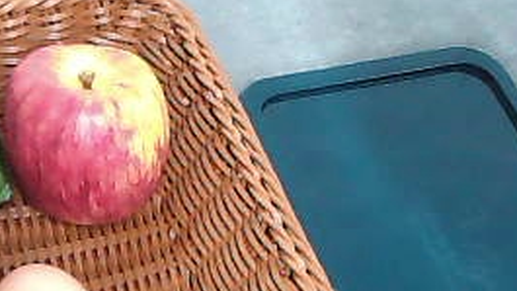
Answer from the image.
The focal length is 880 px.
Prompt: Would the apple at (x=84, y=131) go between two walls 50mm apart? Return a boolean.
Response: false

